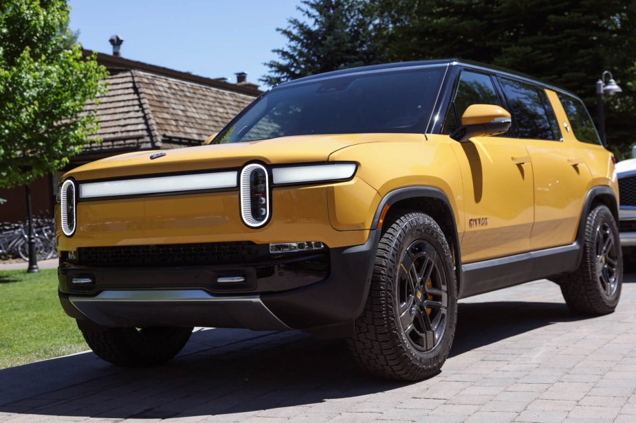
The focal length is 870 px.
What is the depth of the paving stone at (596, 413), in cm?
396.1
